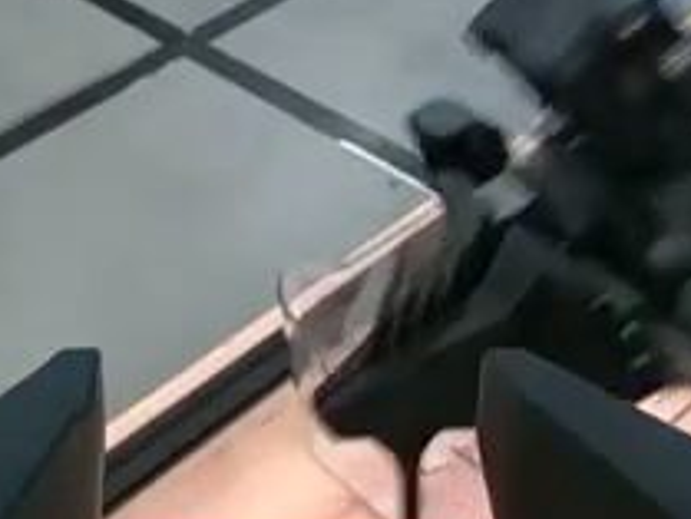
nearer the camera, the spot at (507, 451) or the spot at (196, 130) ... spot at (507, 451)
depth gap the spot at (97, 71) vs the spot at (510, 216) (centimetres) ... 198.3
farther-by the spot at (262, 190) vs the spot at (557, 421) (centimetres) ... 191.9
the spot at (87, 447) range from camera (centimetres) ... 9.1
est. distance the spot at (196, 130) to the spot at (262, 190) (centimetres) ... 23.9
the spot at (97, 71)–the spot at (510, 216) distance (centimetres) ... 210.8
